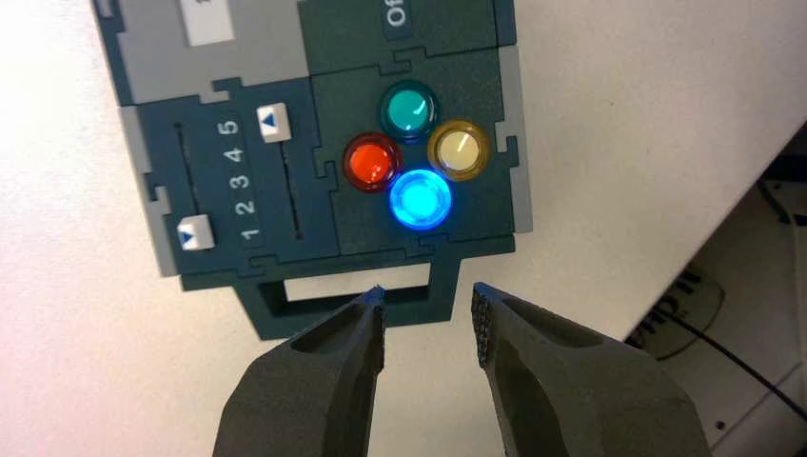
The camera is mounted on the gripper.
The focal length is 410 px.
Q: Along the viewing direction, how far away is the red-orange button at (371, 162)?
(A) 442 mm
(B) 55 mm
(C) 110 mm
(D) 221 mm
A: D
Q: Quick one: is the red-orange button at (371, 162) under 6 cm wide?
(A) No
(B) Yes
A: B
